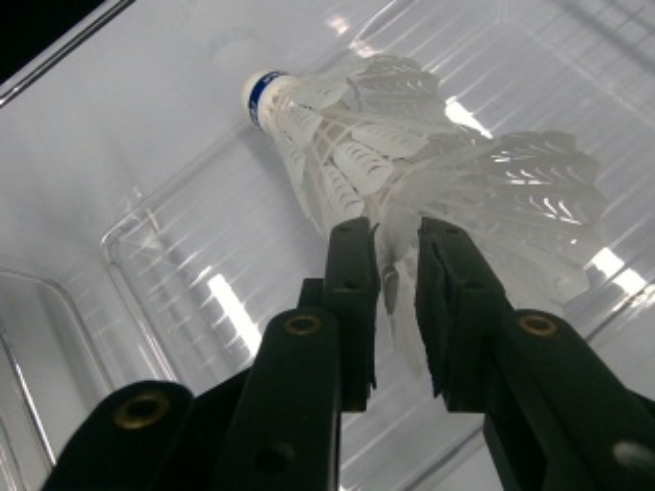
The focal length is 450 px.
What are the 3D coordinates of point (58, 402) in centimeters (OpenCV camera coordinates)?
(-11.7, 6.8, 20.1)

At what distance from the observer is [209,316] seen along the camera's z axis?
0.619 feet

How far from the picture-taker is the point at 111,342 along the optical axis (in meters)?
0.201

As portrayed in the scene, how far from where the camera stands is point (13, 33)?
0.280m

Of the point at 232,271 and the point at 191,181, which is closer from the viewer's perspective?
the point at 232,271

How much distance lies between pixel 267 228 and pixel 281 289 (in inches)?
1.10

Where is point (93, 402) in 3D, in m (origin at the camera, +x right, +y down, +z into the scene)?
(-0.099, 0.067, 0.196)

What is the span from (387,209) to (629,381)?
0.102 meters

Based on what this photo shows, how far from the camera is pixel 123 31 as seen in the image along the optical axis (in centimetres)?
25.7

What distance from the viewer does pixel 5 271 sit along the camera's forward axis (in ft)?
0.760

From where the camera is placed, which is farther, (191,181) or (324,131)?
(191,181)

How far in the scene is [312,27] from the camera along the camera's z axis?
0.713 feet

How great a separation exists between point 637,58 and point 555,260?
0.317 ft

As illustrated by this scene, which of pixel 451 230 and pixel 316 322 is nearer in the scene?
pixel 316 322

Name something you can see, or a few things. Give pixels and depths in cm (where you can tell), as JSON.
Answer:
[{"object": "shuttlecock", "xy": [408, 154], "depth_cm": 11.9}, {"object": "clear bin", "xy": [50, 154]}]

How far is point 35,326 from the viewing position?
0.217 metres

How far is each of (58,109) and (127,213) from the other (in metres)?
0.088

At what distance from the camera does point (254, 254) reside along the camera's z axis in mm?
190
